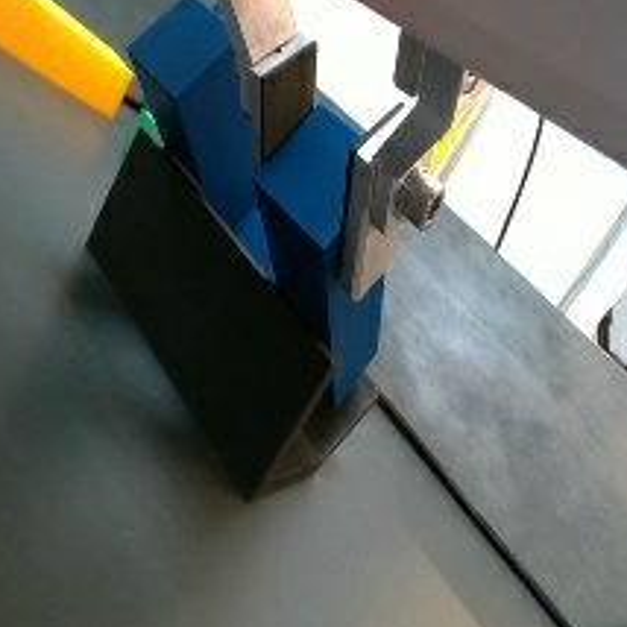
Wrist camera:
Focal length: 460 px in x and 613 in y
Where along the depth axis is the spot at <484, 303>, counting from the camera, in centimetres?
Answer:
44.3 centimetres.
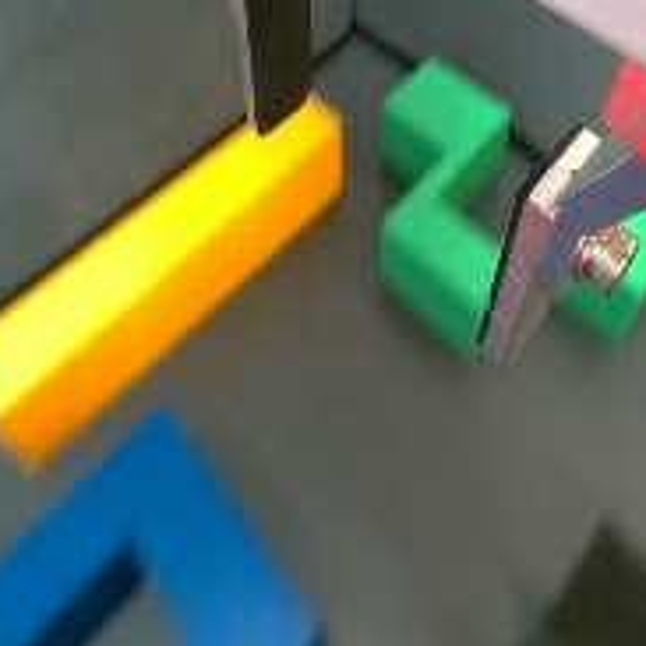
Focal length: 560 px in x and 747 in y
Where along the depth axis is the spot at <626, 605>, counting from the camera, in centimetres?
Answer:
18.6 centimetres.
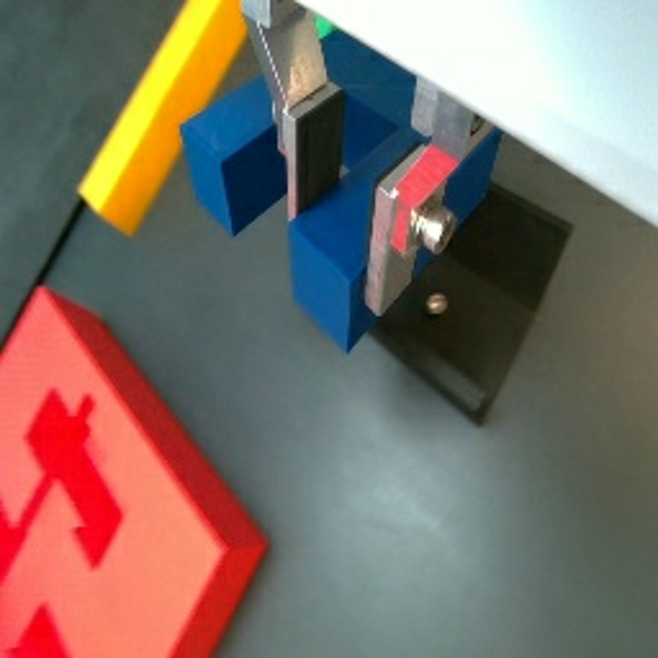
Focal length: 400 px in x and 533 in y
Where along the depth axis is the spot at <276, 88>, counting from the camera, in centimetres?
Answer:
14.1 centimetres.
